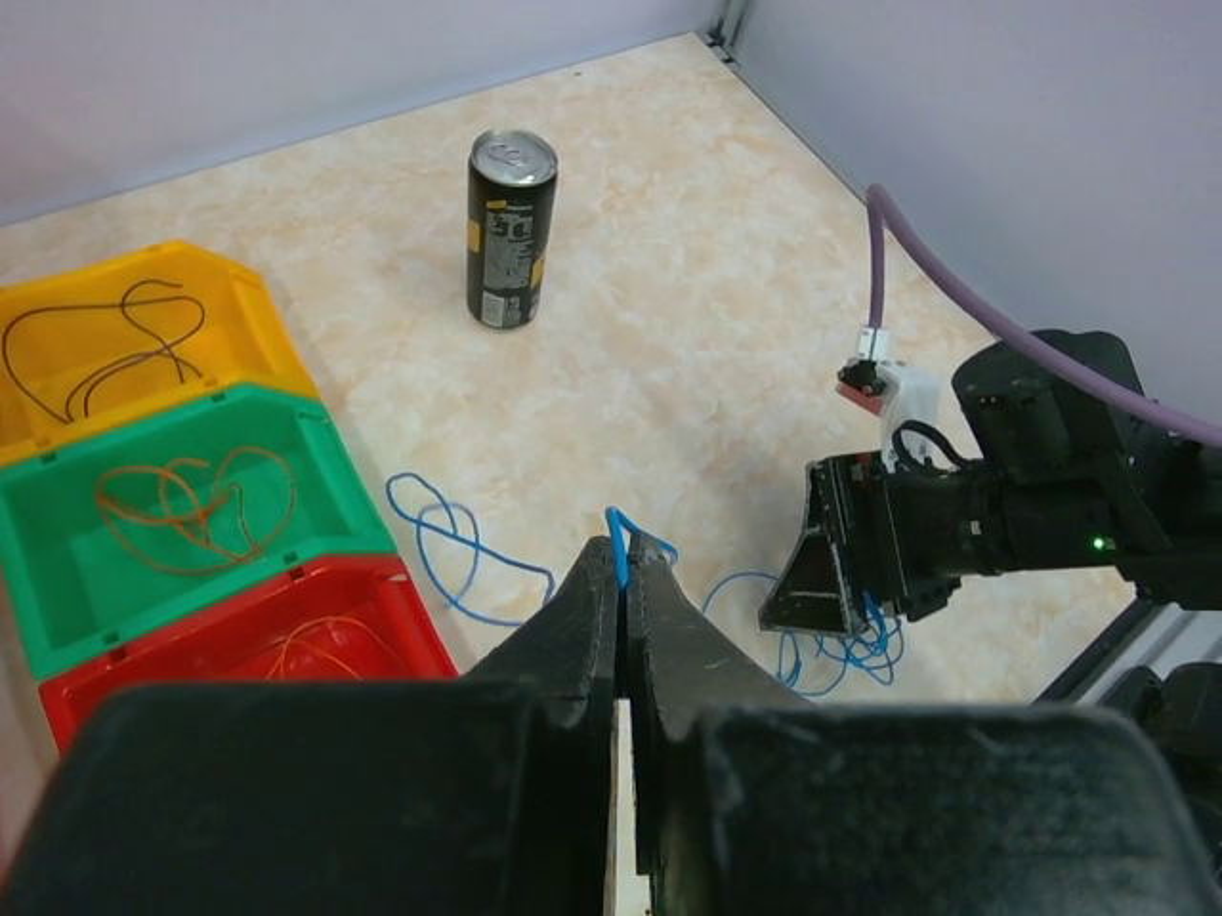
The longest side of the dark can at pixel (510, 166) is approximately 14 centimeters.
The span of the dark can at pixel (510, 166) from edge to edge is 5 centimeters.
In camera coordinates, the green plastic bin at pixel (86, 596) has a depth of 44 centimeters.
